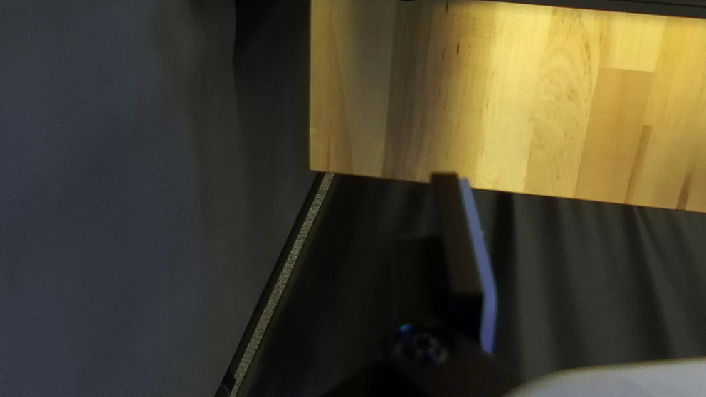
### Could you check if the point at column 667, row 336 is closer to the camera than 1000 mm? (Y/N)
Y.

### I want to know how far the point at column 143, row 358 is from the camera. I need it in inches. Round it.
21 in.

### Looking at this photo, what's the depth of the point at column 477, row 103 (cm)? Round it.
51 cm.

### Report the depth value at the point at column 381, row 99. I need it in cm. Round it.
52 cm.

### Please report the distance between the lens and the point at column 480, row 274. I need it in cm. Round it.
11 cm.

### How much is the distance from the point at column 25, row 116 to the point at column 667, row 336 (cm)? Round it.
54 cm.

